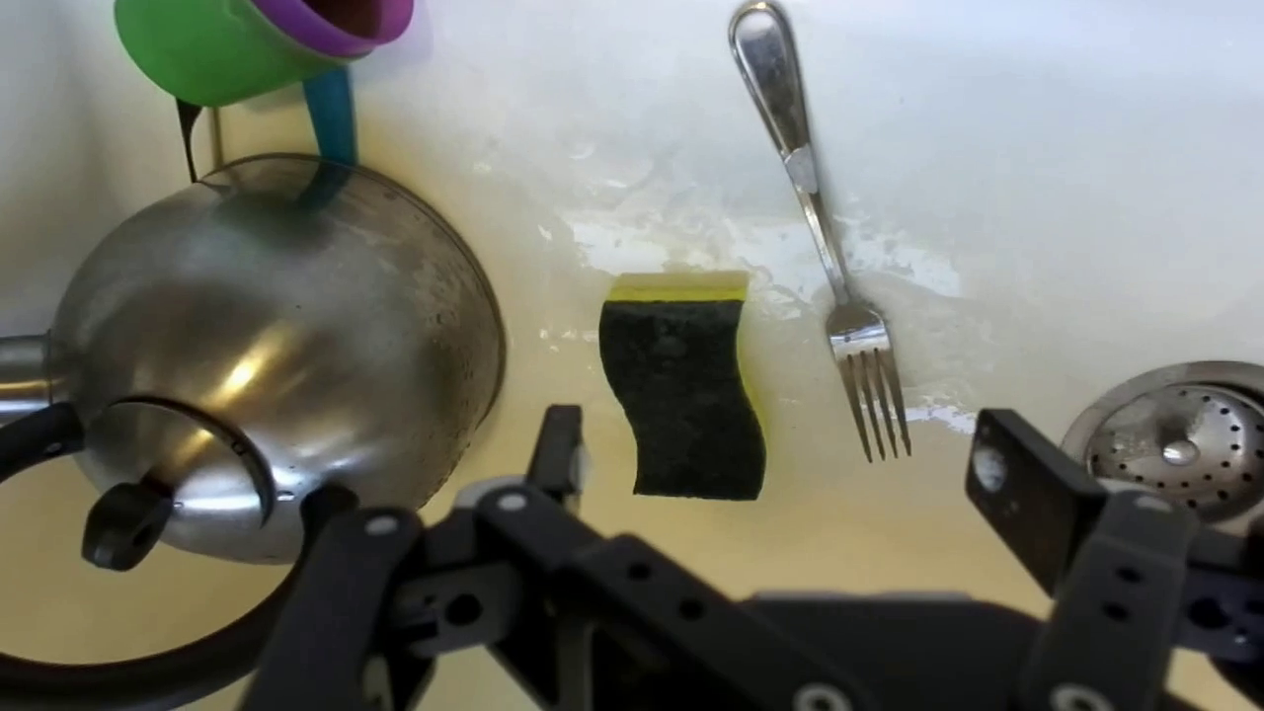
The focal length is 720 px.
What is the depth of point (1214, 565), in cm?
11.0
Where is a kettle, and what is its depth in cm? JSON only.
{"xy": [296, 326], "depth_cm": 28.9}
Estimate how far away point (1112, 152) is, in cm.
28.5
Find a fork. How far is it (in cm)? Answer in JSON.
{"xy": [803, 174], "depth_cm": 31.1}
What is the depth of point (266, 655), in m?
0.083
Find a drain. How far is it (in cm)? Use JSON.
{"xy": [1186, 435], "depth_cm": 34.5}
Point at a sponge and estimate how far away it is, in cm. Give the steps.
Location: (681, 396)
Opposite edges: (669, 272), (692, 496)
Size in pixels = sqrt((692 - 669)^2 + (496 - 272)^2) = 225 px
Actual size: about 12.1 cm
Depth = focal length * actual size / size in pixels = 720 * 12.1 / 225 = 38.7 cm
